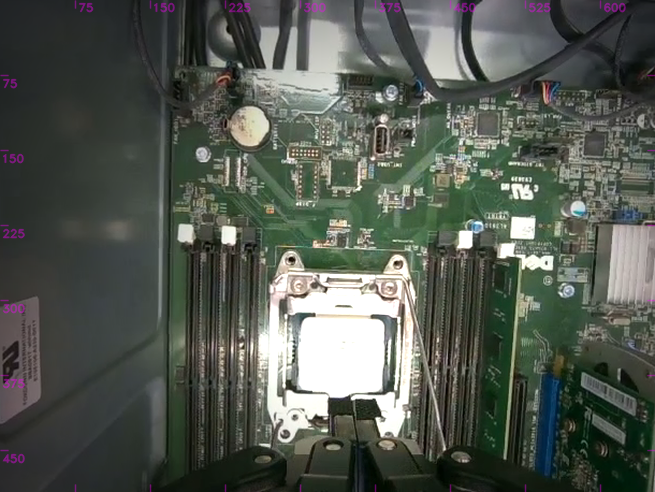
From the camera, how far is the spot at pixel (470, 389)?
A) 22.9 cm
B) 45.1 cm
A)
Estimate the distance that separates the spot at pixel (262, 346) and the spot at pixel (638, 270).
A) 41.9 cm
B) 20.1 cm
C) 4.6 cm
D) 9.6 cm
B)
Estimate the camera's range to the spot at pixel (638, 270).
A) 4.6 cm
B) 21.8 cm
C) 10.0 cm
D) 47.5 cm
B)
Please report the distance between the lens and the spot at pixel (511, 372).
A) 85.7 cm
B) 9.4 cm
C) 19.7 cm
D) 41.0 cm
C)
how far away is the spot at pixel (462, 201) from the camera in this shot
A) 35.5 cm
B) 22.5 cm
B)
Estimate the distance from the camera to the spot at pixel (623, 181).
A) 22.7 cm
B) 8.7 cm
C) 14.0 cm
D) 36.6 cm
A)
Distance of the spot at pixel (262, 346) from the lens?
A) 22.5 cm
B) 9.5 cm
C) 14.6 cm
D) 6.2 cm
A)
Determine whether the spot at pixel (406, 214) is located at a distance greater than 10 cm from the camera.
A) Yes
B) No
A)
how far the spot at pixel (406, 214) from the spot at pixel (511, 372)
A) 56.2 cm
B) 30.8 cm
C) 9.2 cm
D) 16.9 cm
C)
